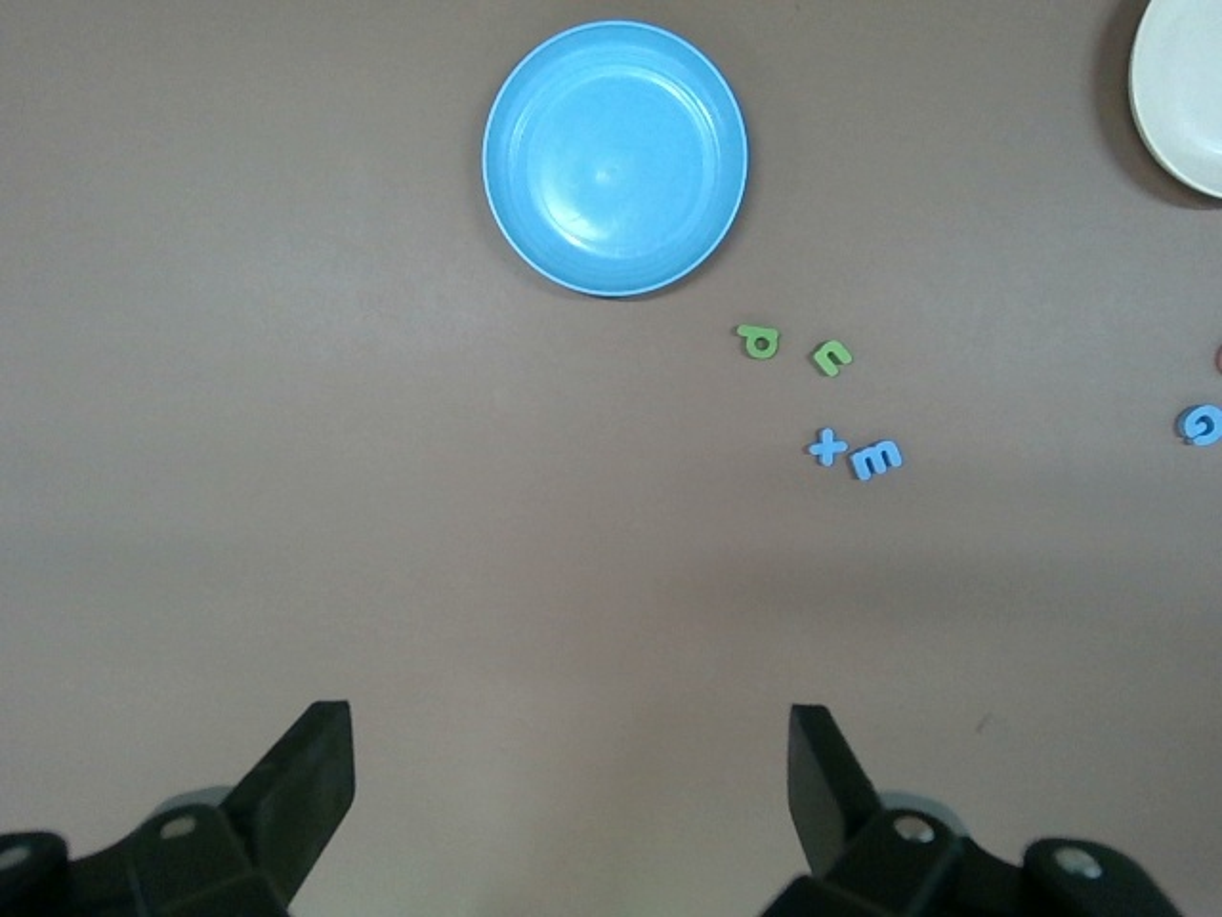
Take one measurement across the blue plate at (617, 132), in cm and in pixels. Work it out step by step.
Actual size ~ 19.8 cm
Edge pixels: (484, 158), (747, 158)
Apparent size = 747 - 484 = 263 px
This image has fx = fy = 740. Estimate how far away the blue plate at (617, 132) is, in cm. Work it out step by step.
Distance from the camera = focal length * actual size / apparent size = 740 * 19.8 / 263 = 55.7 cm
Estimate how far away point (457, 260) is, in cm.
59.0
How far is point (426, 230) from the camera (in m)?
0.587
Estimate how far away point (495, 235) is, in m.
0.587
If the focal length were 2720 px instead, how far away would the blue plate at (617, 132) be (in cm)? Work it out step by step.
Distance from the camera = focal length * actual size / apparent size = 2720 * 19.8 / 263 = 204.8 cm
